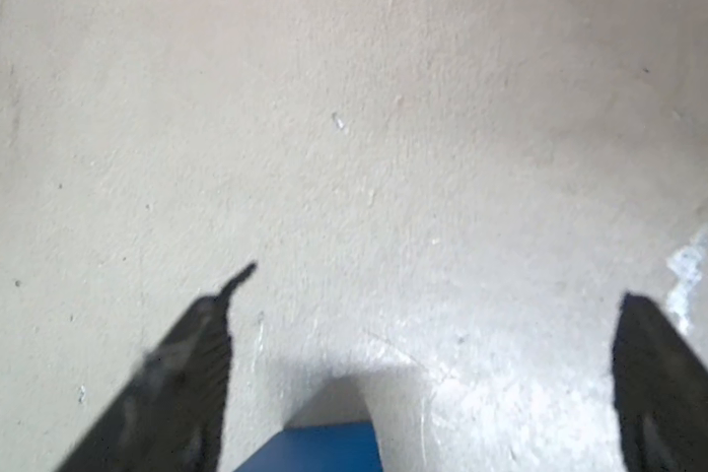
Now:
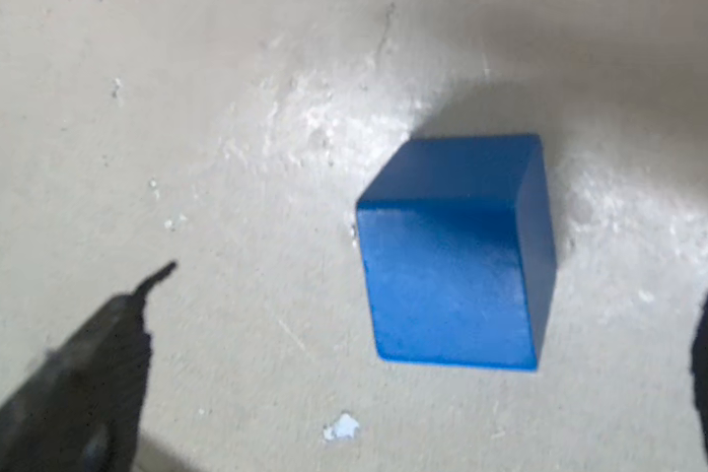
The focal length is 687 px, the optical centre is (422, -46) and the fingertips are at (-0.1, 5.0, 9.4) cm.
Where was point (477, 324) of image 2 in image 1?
out of view
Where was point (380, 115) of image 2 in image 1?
[261, 409]
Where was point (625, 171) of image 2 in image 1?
[438, 443]
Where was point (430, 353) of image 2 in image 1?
out of view
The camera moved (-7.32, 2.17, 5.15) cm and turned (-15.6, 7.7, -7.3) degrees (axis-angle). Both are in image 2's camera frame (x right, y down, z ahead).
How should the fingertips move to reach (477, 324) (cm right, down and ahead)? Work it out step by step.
Match in image 1: out of view, so can't triangulate
Depth by eye ≈ 12.0 cm
Right of the camera ≈ 1.0 cm
Down from the camera ≈ 6.0 cm
From the fingertips = (right, down, depth) − fingertips = (1.0, 6.0, 12.0) − (-0.1, 5.0, 9.4) = (1.1, 1.0, 2.6) cm
Is that point where the fingertips would close? no
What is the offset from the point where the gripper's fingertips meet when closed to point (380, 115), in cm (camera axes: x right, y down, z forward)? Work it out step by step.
Match in image 1: (261, 409)
Lens distortion: small
Corrected for the turn = (261, 409) rotated by (15.6, -7.7, 7.3) degrees = (145, 163)
Shift in x = 145 − 380 = -235 px
Pixels from centre = 145 − 422 = -277 px
Depth = (focal length × move right − pixels from centre × move ahead) ÷ shift = (687 × (-7.32) − (-277) × 5.15) ÷ (-235) = (-5028.84 − (-1426.55)) ÷ (-235) = -3602.29 ÷ (-235) = 15.3 cm
Right of the camera ≈ -0.9 cm
Down from the camera ≈ 3.3 cm
From the fingertips = (right, down, depth) − fingertips = (-0.9, 3.3, 15.3) − (-0.1, 5.0, 9.4) = (-0.8, -1.7, 5.9) cm
Is that point where the fingertips would close? no
